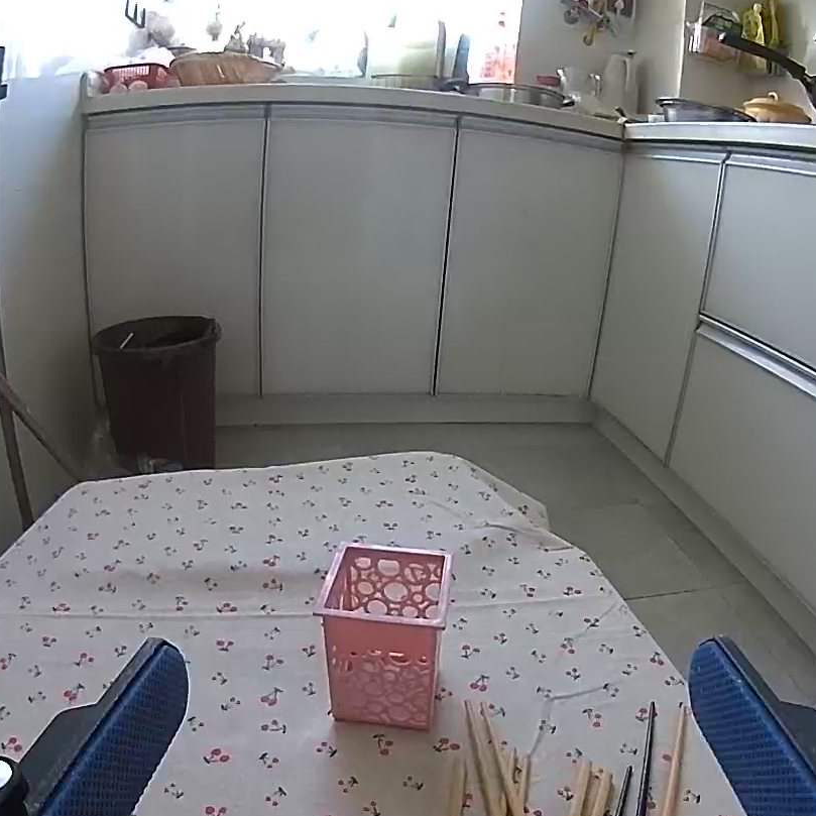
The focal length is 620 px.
Does the pink perforated holder at (x=382, y=622) measure less than 10 centimeters in width? (yes/no) Yes
Toward the dark waste bin at (x=158, y=362) in the image: is the pink perforated holder at (x=382, y=622) moved up or down? up
Left or right: which way does the dark waste bin at (x=158, y=362) travel to reach the pink perforated holder at (x=382, y=622) in this shot? right
Moving the dark waste bin at (x=158, y=362) so it sits at the pink perforated holder at (x=382, y=622): farther from the camera, or closer to the camera? closer
